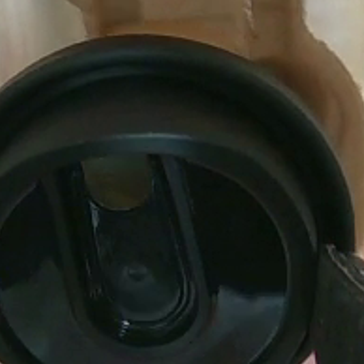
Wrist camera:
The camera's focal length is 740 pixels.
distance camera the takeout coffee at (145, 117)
~5.2 inches
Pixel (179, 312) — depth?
~5.8 inches
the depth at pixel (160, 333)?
~5.9 inches
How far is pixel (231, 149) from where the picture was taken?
~5.1 inches
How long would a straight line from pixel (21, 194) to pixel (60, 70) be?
~1.0 inches
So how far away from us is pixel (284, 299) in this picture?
~5.6 inches
